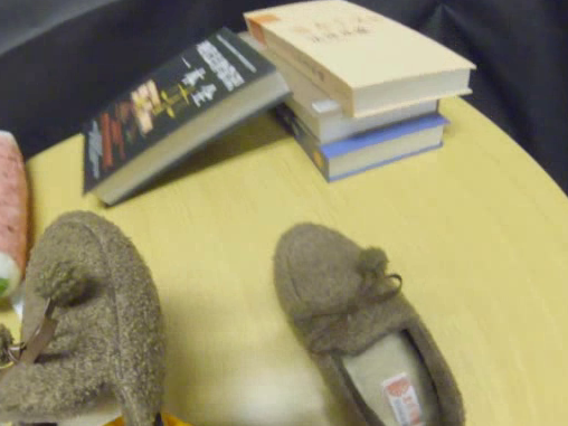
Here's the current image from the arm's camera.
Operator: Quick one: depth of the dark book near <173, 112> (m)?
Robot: 0.366 metres.
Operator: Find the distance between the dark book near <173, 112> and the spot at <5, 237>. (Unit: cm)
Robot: 24.5 centimetres.
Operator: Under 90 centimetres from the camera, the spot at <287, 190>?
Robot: Yes.
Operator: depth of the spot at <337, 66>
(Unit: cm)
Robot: 32.4 centimetres.
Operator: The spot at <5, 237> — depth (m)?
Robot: 0.301 metres.
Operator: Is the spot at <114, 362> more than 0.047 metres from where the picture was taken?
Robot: Yes.
